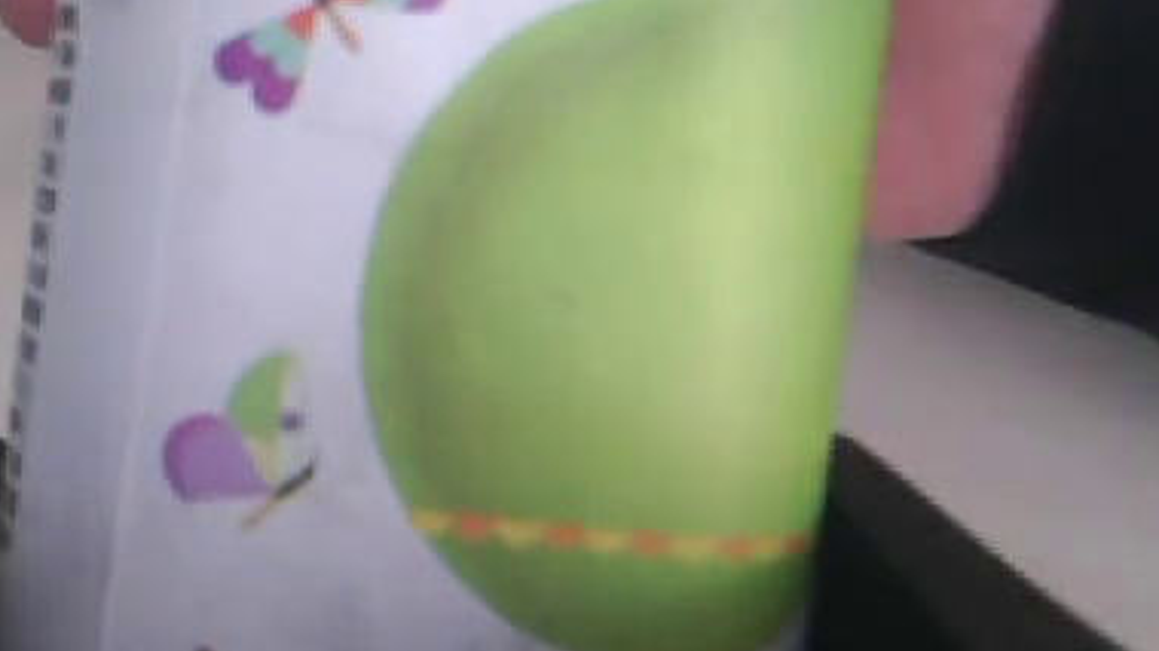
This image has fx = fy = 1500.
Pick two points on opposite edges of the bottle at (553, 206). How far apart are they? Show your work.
True size ≈ 5.2 cm
Opposite edges: (43, 151), (858, 240)
Size in the image = √((858 − 43)² + (240 − 151)²) = 820 px
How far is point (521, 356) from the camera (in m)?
0.085
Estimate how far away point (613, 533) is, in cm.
8.6
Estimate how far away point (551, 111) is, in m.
0.085
